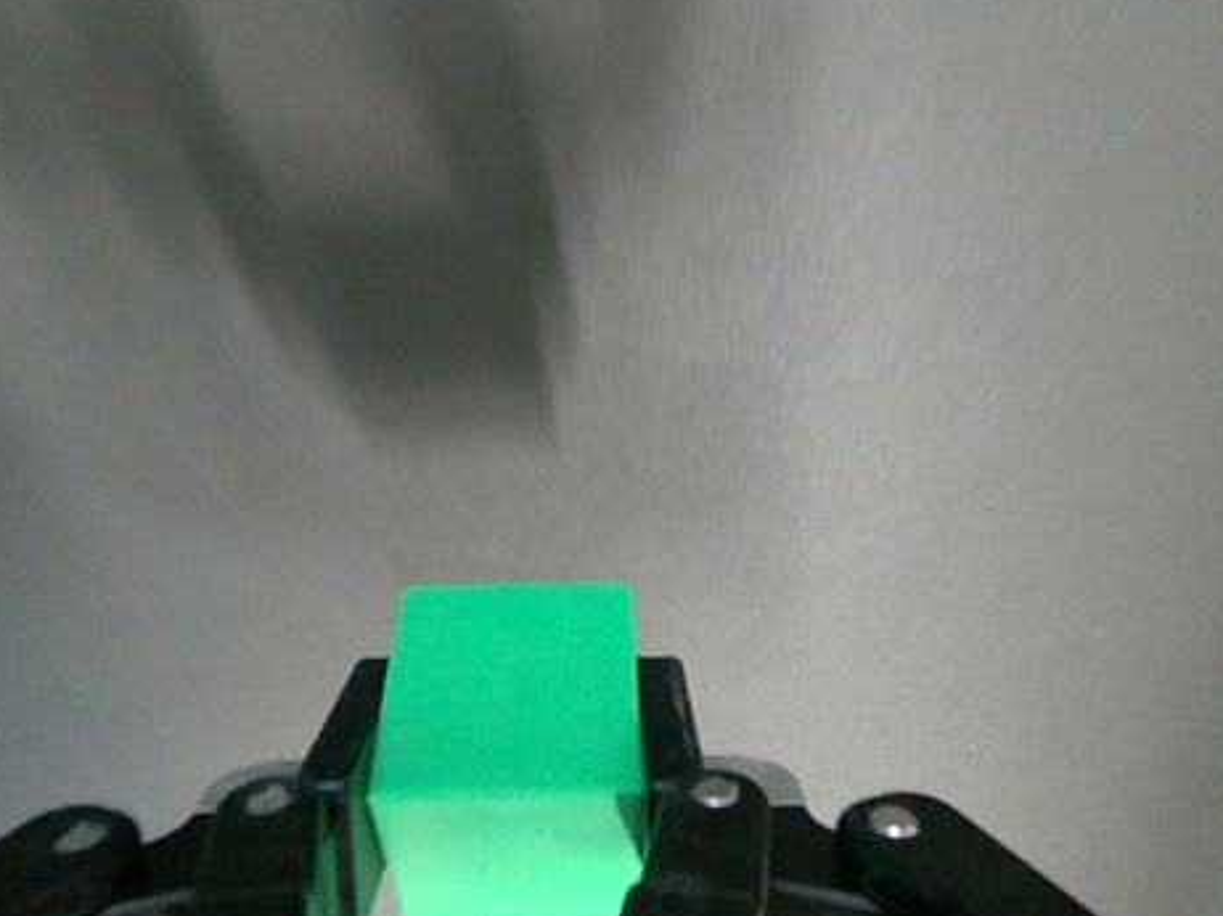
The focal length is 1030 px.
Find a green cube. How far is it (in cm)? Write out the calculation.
Position in the image: (509, 779)
Endpoints: (373, 758), (641, 753)
Size in pixels = sqrt((641 - 373)^2 + (758 - 753)^2) = 268 px
Physical size ≈ 3.3 cm
Depth = focal length * physical size / size in pixels = 1030 * 3.3 / 268 = 12.7 cm
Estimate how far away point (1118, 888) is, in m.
0.296
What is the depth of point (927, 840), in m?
0.106
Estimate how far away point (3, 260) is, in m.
0.173
